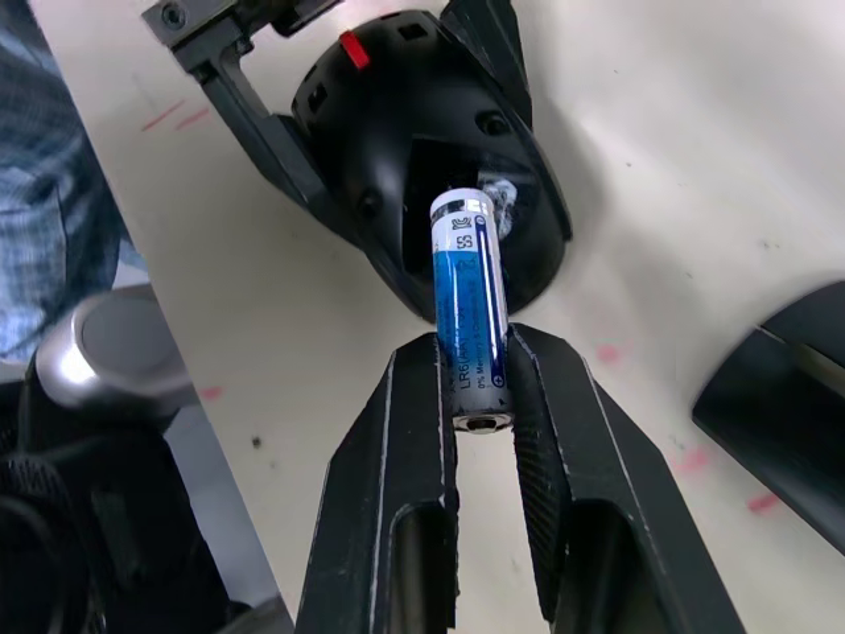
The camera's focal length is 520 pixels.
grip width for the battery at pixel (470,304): 1.4 centimeters
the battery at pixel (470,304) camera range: 10.0 centimeters
